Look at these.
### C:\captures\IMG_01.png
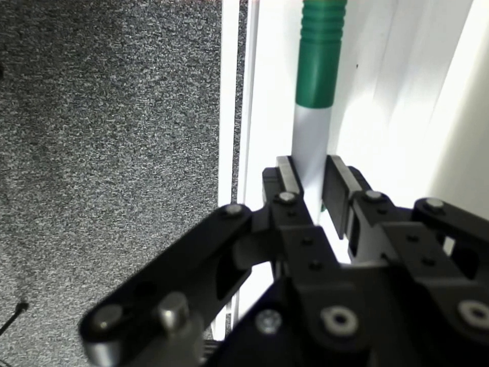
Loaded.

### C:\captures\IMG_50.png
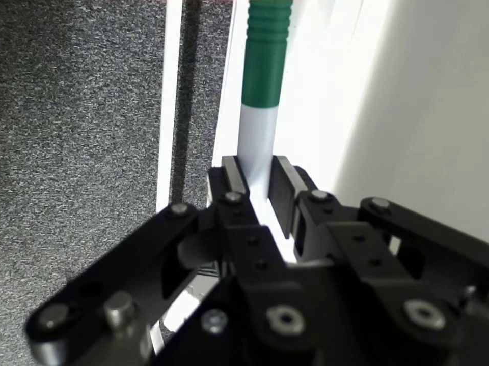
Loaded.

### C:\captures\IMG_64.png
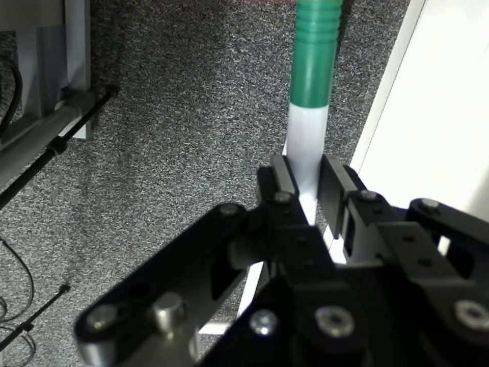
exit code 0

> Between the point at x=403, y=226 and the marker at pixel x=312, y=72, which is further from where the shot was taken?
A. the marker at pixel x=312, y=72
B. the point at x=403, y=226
A
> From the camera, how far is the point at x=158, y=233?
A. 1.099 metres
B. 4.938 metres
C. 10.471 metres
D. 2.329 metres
A
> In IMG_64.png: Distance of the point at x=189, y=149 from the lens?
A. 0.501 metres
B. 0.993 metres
B
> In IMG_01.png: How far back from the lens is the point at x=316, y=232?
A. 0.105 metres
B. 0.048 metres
A
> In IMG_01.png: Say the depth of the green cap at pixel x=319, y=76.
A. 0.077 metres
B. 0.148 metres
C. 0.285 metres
B
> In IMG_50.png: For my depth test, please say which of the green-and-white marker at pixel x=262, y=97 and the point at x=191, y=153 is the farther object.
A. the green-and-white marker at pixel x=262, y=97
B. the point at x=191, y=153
B
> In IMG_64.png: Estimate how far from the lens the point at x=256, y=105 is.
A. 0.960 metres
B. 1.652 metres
A
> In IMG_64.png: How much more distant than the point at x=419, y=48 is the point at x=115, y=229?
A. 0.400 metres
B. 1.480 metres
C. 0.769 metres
C
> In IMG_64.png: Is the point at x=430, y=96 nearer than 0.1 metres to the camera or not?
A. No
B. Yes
A
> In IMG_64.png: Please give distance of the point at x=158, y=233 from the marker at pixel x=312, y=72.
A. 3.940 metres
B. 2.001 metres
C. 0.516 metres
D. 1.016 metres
D
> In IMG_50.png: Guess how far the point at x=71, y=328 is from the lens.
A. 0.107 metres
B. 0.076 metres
B
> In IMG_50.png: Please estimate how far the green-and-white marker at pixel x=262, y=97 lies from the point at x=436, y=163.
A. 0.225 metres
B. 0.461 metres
B
